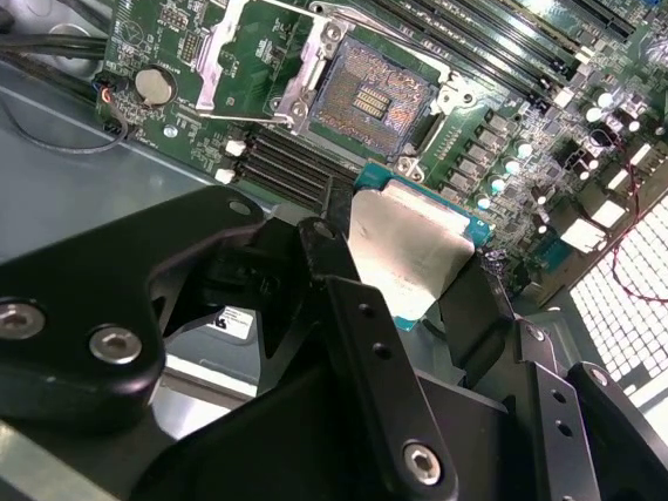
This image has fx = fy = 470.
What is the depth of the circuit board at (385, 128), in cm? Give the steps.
Actual size ≈ 31.1 cm
Opposite edges: (134, 128), (658, 128)
Apparent size = 658 − 134 = 524 px
Distance = focal length × actual size ÷ apparent size = 470 × 31.1 ÷ 524 = 27.9 cm
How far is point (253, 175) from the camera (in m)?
0.292
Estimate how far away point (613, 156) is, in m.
0.278
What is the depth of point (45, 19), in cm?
26.2
